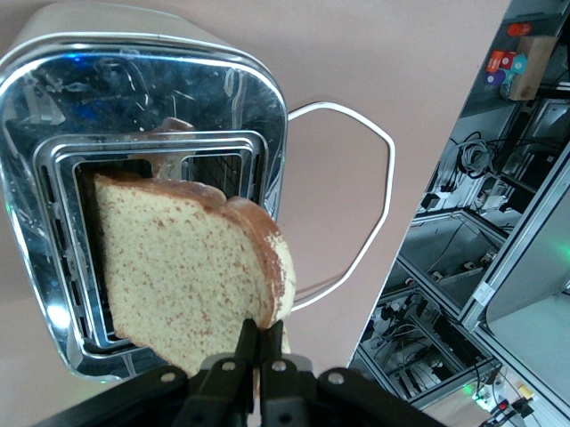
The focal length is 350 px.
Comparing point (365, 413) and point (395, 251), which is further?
point (395, 251)

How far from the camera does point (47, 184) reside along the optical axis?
0.545 feet

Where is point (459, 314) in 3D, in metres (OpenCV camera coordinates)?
(0.652, 0.378, 1.299)

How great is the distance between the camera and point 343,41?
394mm

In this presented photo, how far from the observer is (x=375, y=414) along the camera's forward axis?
0.09 metres

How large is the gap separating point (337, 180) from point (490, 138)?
164.4 centimetres

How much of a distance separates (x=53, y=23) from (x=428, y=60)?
439 millimetres

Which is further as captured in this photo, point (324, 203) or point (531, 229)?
point (531, 229)

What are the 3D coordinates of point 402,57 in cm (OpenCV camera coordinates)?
(14.8, -20.4, 44.3)

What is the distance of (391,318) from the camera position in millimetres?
2421

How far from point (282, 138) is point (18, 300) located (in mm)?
376

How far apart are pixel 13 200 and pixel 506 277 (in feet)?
4.30

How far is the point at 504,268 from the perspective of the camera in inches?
44.35

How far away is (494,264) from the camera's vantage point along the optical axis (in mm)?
1153

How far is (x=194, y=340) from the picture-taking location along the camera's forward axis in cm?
17.3

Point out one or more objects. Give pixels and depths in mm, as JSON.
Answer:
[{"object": "bread", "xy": [178, 267], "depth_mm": 165}]

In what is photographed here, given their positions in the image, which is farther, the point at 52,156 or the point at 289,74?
the point at 289,74

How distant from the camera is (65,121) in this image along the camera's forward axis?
154 mm
